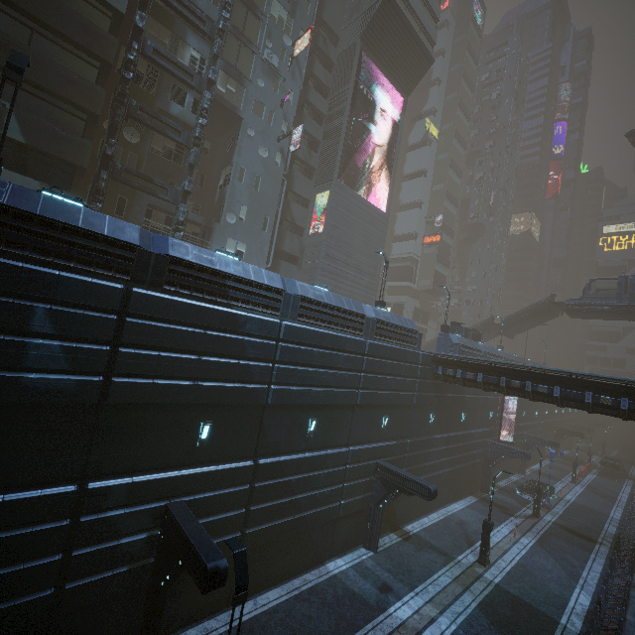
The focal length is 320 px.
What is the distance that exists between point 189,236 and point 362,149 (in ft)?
197

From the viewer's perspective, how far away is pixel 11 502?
8.28 meters

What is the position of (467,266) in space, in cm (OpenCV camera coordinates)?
(3276, -1113, 6919)

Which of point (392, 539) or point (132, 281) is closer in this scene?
point (132, 281)

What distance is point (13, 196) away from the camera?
8547 mm

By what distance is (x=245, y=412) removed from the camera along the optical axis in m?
13.1

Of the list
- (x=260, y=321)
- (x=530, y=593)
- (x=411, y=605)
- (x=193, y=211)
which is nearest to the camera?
(x=260, y=321)

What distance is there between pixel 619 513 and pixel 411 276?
39.5m

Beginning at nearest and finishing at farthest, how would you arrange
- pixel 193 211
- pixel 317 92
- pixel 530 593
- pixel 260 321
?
pixel 260 321, pixel 530 593, pixel 193 211, pixel 317 92

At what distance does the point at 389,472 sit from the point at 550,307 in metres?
33.2

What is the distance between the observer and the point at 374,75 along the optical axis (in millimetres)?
47062

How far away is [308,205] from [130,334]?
87.5ft

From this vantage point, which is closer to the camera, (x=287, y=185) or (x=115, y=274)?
(x=115, y=274)

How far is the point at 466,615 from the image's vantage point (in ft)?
48.4

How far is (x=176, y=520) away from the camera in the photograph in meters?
10.1

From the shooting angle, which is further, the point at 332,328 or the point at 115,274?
the point at 332,328

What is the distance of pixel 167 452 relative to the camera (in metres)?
11.1

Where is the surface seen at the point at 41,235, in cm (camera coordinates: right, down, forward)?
(-776, -230, 892)

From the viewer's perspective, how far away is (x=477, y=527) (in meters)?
23.4

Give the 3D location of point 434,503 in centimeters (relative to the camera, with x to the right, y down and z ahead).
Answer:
(907, 1447, 2470)

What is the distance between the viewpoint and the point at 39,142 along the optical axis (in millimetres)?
15391

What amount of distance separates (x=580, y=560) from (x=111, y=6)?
145 feet

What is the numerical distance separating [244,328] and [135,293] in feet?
13.3
